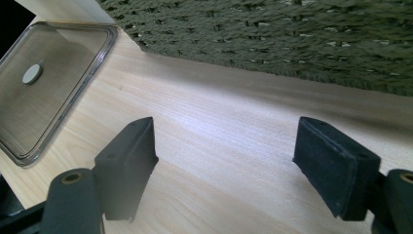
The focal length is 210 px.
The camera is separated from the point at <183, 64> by 20.1 centimeters.
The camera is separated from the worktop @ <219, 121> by 15.9 centimeters.
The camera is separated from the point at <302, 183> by 12.0 centimeters.
